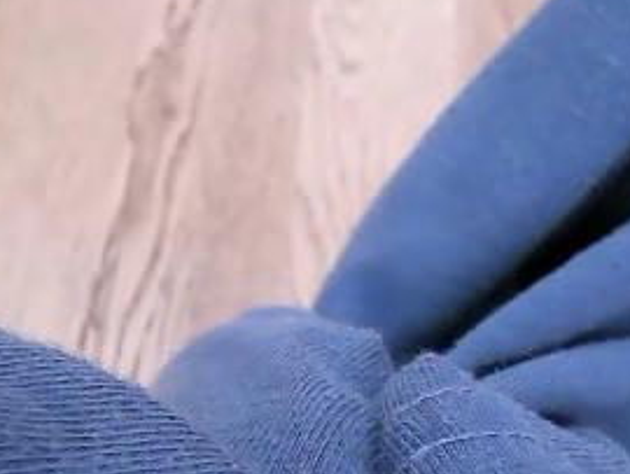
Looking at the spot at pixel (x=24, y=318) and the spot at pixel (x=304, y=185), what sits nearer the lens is the spot at pixel (x=24, y=318).
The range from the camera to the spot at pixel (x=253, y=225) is 341 mm.
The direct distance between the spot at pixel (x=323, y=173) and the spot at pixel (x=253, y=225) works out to 41 mm.
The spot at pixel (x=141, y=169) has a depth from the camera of 345 mm.
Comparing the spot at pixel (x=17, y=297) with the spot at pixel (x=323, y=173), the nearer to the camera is the spot at pixel (x=17, y=297).
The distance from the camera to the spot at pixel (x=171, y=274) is 324 mm.
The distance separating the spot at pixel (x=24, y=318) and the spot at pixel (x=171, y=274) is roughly 54 mm.
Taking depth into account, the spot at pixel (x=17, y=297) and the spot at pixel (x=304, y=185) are 121 mm apart.
